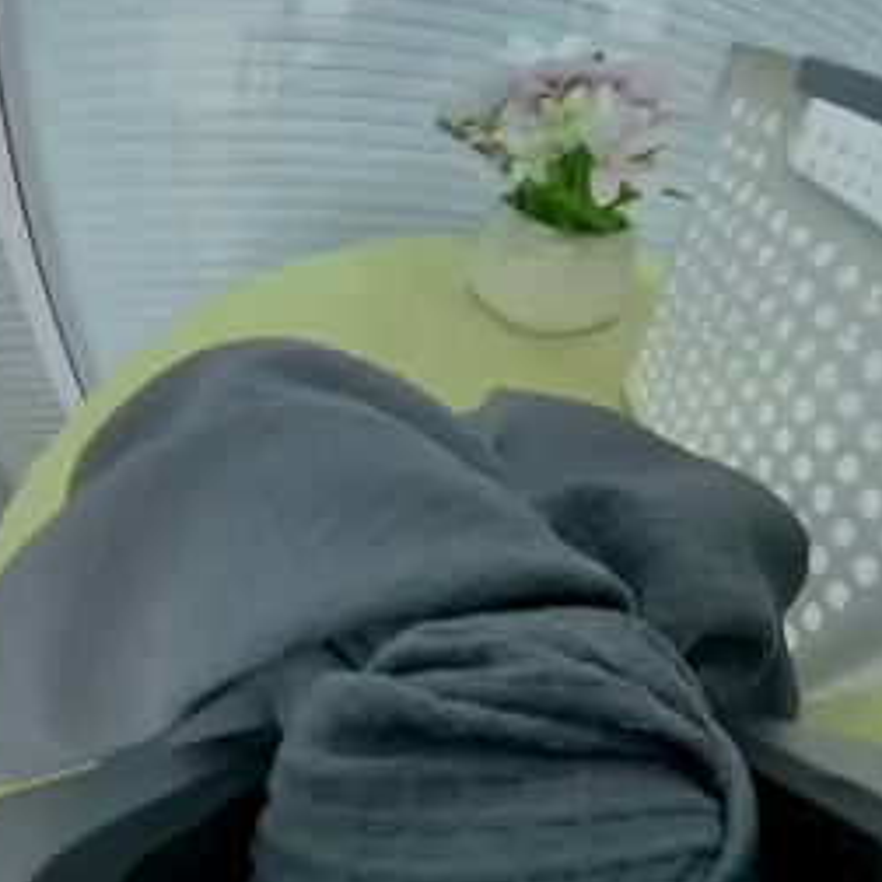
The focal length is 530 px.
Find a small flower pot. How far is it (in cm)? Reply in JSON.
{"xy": [544, 278], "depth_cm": 34.7}
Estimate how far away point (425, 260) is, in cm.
41.3
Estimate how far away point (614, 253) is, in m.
0.351
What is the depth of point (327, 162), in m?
0.452
